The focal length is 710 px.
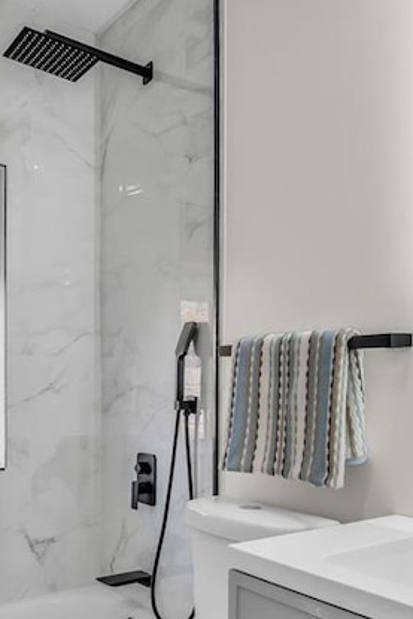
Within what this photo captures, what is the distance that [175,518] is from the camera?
239 centimetres

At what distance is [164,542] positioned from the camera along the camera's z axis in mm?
2414

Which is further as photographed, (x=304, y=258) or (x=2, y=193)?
(x=2, y=193)

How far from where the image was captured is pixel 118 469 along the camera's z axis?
2764 millimetres

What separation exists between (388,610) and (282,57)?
1.58 metres

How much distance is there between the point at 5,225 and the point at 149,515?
1.22m

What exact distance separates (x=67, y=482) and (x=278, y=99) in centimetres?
166

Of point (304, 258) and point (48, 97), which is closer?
point (304, 258)

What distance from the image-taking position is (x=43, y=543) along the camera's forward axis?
2.72 meters

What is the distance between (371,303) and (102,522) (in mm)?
1654

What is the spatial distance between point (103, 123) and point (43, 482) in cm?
147

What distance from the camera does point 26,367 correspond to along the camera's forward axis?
2.76 m

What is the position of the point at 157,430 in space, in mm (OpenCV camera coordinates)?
(-176, 442, 2537)

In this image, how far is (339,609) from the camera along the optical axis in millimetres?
1041

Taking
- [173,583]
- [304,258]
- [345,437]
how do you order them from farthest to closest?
[173,583]
[304,258]
[345,437]

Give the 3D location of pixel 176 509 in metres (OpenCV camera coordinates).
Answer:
(-0.10, 0.69, 2.39)

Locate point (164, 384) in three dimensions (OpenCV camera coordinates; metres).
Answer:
(-0.15, 0.27, 2.51)

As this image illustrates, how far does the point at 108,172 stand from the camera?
295cm

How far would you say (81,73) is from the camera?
8.90ft

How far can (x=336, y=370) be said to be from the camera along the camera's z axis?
65.4 inches

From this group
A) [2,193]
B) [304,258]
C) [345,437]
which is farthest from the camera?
[2,193]

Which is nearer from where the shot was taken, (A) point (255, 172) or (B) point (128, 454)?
(A) point (255, 172)

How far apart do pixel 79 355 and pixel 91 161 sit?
0.80m
